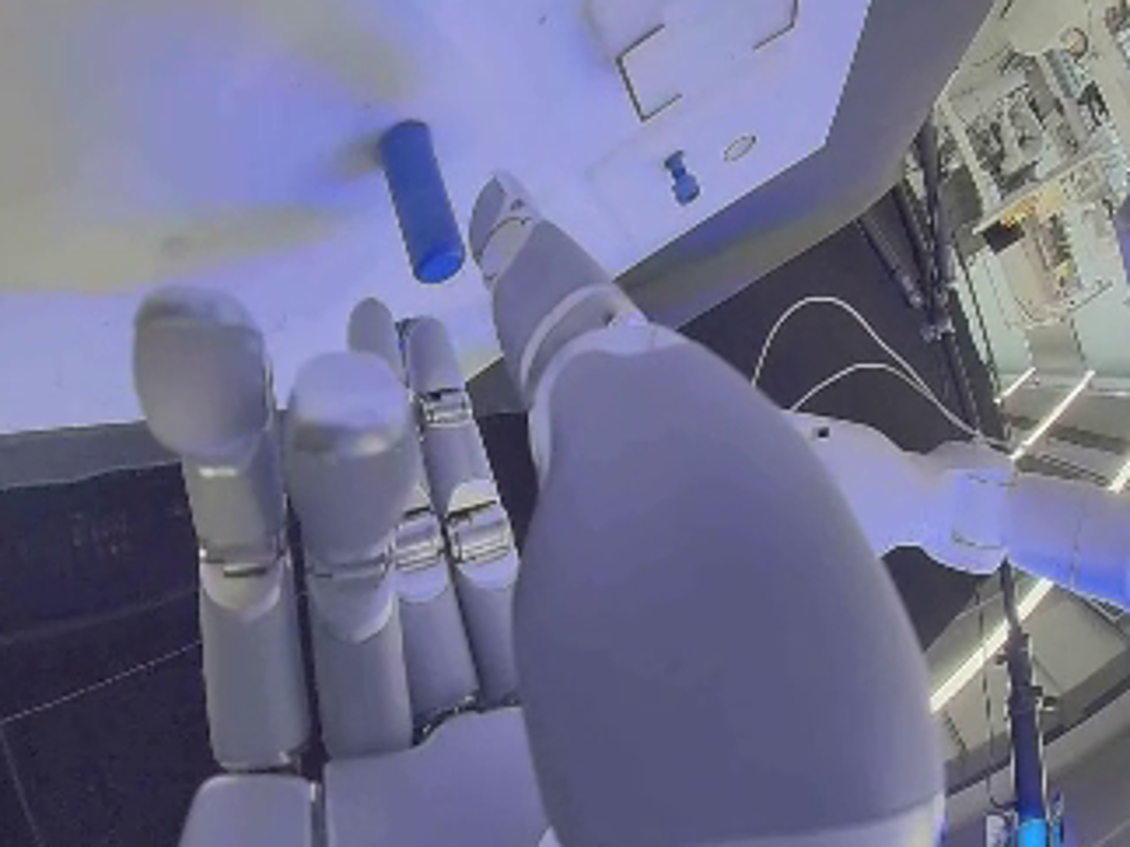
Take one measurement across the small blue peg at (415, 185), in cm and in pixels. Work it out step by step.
Real size ≈ 4.5 cm
Edges: (397, 122), (443, 276)
Apparent size = √((443 - 397)² + (276 - 122)²) = 161 px
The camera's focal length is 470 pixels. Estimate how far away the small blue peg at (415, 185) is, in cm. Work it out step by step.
Distance from the camera = focal length × real size / apparent size = 470 × 4.5 / 161 = 13.1 cm
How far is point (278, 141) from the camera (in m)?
0.11
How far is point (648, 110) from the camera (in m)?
0.16
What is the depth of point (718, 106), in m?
0.20
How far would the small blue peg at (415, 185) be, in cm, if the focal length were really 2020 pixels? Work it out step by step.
Distance from the camera = focal length × real size / apparent size = 2020 × 4.5 / 161 = 56.5 cm
